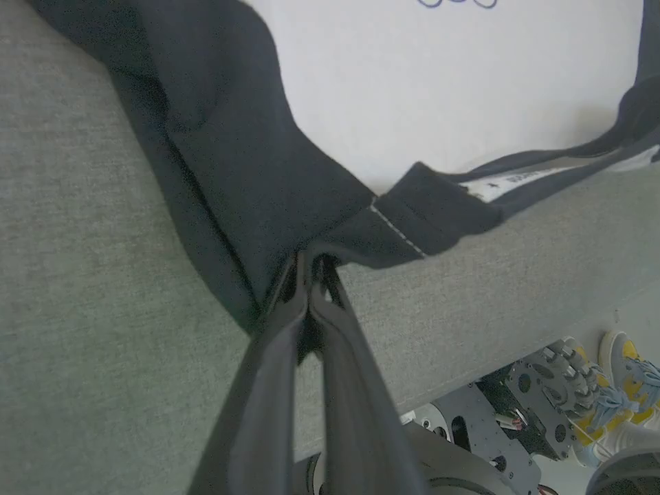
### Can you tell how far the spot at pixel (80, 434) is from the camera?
0.109 metres

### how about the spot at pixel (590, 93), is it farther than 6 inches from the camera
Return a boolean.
true

